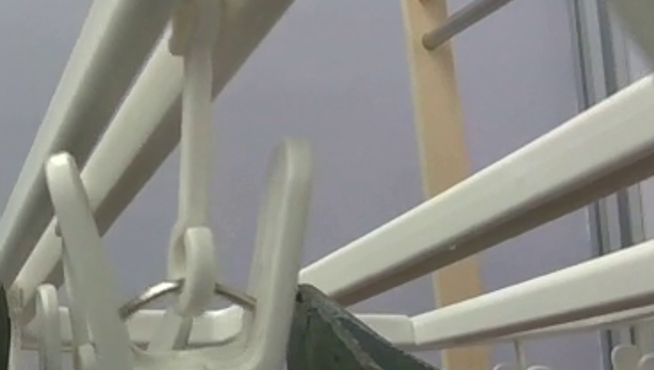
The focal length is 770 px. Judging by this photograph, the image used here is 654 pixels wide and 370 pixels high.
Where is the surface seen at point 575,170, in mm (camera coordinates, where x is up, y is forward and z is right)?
(2, 151, 43)

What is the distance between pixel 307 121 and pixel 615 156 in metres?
0.556

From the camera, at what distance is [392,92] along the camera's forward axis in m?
0.709

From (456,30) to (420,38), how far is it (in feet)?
0.121

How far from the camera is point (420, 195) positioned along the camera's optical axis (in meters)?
0.707

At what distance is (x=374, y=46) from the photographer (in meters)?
0.711

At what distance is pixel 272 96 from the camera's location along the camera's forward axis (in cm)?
69.1

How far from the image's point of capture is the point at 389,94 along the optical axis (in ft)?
2.326

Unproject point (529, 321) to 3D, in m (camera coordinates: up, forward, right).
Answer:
(-0.048, 0.287, 0.068)

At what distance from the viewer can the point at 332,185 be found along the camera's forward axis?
69.5 centimetres

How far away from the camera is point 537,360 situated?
71.5cm

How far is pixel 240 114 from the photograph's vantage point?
2.246 feet

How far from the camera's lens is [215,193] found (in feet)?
2.221

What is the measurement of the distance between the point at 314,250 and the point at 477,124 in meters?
0.178

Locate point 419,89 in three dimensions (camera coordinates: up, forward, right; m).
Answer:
(0.057, 0.482, 0.052)
